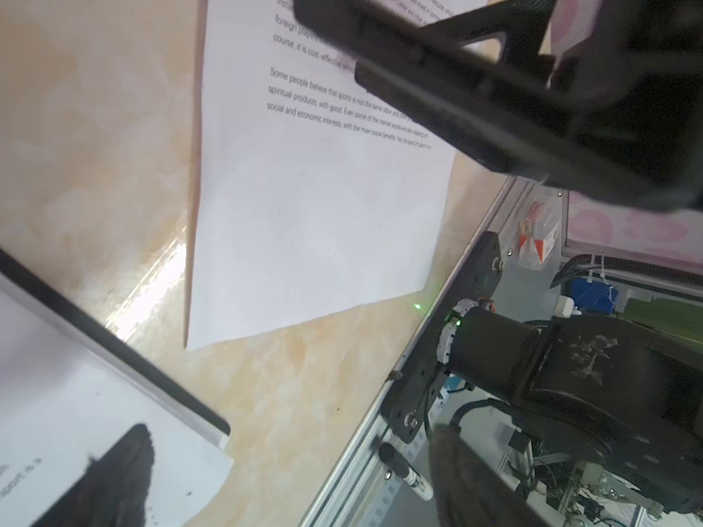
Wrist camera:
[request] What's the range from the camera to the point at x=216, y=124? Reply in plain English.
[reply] 0.126 m or so.
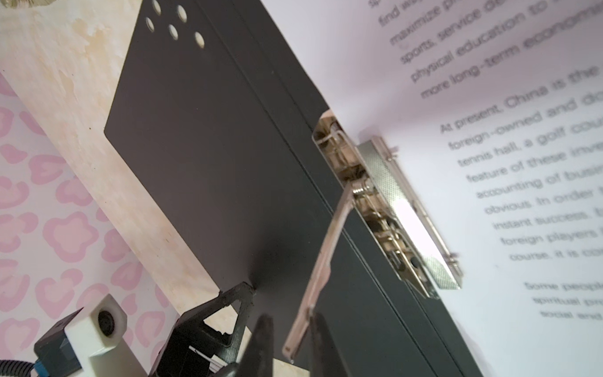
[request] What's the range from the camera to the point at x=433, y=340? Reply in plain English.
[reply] 0.170 m or so.
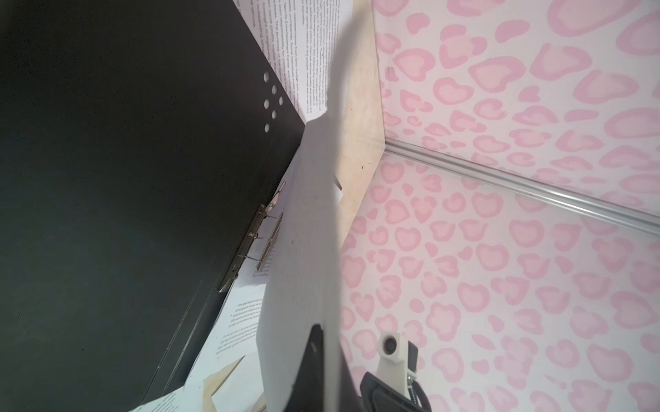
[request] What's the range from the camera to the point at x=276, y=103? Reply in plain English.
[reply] 0.227 m or so.
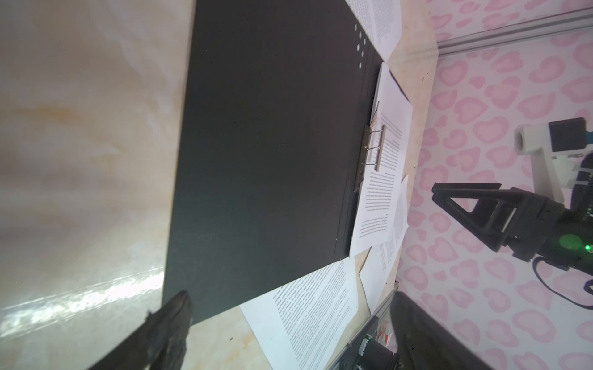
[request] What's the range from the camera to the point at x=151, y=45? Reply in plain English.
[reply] 0.115 m or so.
